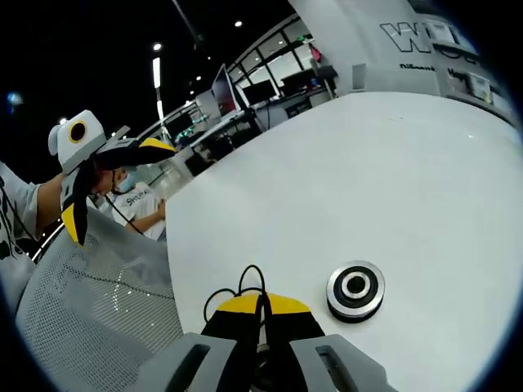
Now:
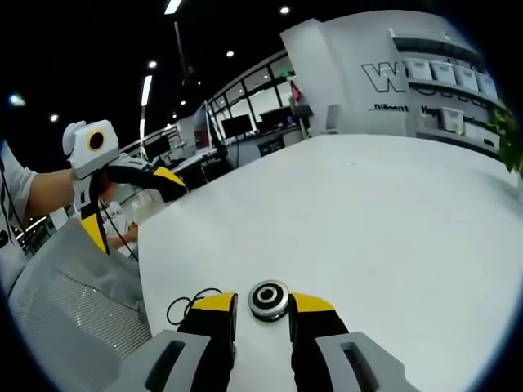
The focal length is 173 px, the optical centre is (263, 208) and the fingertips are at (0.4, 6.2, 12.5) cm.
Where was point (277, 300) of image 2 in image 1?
[370, 294]
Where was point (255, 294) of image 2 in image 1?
[338, 284]
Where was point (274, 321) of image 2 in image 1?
[358, 322]
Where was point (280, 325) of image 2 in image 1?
[366, 327]
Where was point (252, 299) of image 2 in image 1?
[334, 291]
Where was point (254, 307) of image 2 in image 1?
[335, 302]
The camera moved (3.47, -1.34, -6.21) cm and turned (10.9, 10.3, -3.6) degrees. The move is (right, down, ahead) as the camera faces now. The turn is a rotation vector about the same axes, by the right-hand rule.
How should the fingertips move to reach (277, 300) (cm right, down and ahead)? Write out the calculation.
Same point in image 1: (370, 294)
Lens distortion: too large to triangulate
Depth ≈ 14.6 cm
Right of the camera ≈ 1.4 cm
Down from the camera ≈ 8.7 cm
Offset = (right, down, depth) - fingertips = (1.4, 8.7, 14.6) - (0.4, 6.2, 12.5) = (1.0, 2.5, 2.1) cm
If I closed now, would that point be between the fingertips? no
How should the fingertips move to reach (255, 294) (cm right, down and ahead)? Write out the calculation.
Same point in image 1: (338, 284)
Lens distortion: too large to triangulate
Depth ≈ 15.8 cm
Right of the camera ≈ -0.8 cm
Down from the camera ≈ 8.6 cm
Offset = (right, down, depth) - fingertips = (-0.8, 8.6, 15.8) - (0.4, 6.2, 12.5) = (-1.2, 2.4, 3.3) cm
If I closed now, would that point be between the fingertips? no
